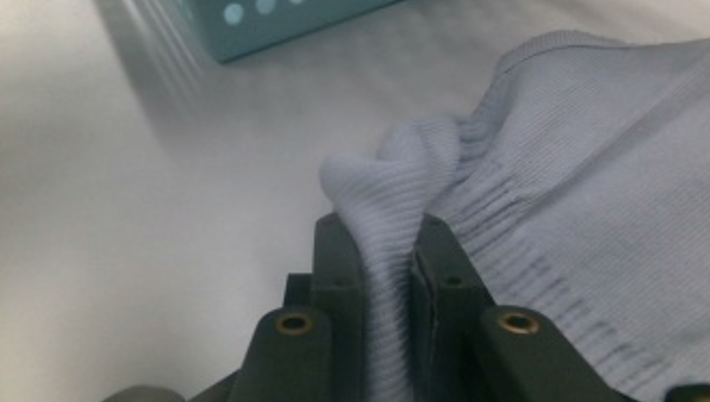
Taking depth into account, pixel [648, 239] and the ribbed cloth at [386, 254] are 74 mm apart.
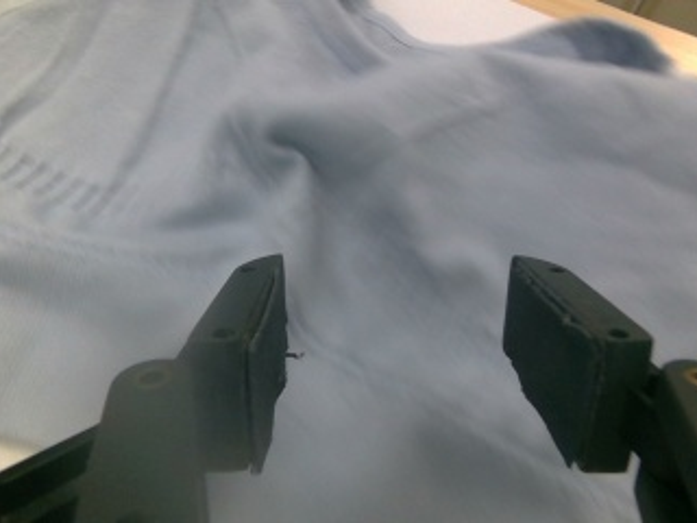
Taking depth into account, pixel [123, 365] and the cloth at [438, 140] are 152 mm apart.
